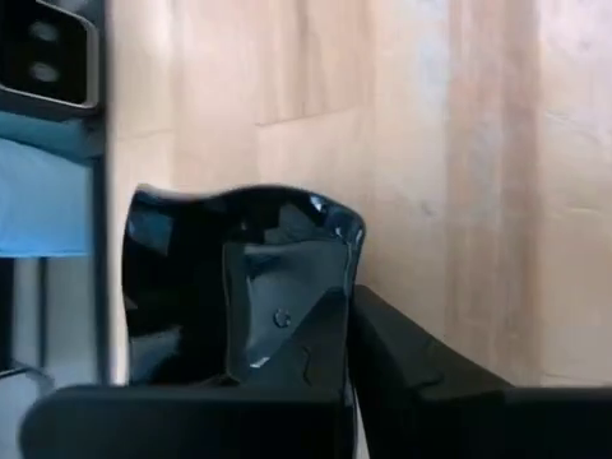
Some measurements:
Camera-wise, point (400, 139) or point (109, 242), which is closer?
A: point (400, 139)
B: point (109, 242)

A

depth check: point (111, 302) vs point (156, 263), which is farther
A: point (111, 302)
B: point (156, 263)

A

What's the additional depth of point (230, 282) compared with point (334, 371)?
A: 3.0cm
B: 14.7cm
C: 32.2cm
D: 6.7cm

D

